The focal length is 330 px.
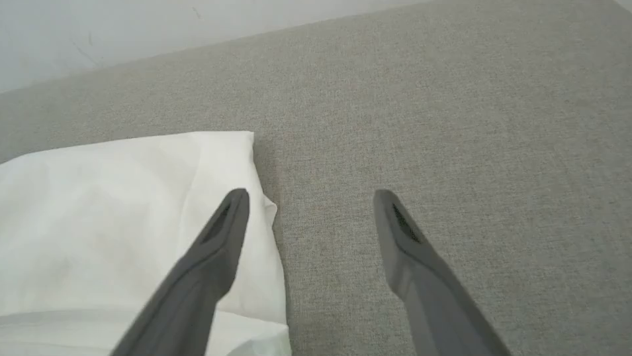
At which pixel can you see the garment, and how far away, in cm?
(89,224), 23.8 cm

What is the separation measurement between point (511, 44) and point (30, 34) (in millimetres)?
804

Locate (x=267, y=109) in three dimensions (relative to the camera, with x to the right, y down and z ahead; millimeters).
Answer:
(-45, -64, 300)

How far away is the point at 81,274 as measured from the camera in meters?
0.216

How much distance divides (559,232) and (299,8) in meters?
0.511

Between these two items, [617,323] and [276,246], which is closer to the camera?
[617,323]

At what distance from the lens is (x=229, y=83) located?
1.128 feet

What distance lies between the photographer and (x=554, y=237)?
0.182 meters

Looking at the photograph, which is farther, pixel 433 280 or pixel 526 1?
pixel 526 1

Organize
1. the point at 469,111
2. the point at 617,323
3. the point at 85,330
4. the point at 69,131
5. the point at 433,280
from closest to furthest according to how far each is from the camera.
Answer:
the point at 433,280
the point at 617,323
the point at 85,330
the point at 469,111
the point at 69,131

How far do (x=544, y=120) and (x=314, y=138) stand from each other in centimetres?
17.0

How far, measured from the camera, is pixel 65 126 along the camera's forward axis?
0.364 m

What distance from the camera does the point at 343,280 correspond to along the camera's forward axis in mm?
197

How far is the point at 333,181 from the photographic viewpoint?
0.771 ft

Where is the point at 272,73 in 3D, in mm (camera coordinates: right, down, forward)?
(-46, -110, 337)

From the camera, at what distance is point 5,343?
0.691 ft

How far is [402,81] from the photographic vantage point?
287 millimetres

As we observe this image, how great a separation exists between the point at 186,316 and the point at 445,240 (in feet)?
0.538
